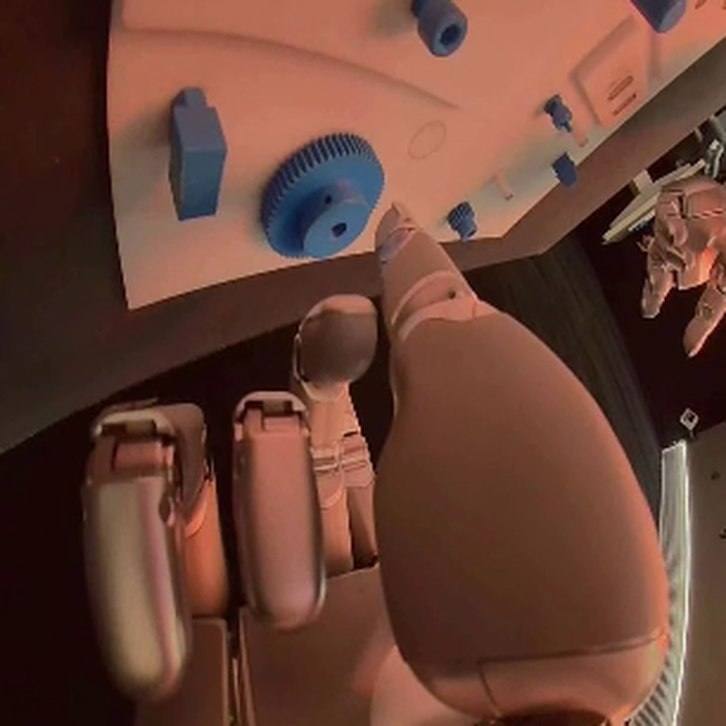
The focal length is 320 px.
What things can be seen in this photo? Robot hands, a pale board, a blue gear, other blue parts
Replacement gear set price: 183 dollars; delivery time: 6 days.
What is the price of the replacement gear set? The replacement gear set costs 183 dollars.
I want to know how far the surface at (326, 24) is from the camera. 7.5 centimeters
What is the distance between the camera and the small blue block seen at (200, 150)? 6.8 centimeters
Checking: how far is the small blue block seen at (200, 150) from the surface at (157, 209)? 5.2 centimeters
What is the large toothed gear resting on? The large toothed gear is on the pale board.
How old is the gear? Can't tell from the photo
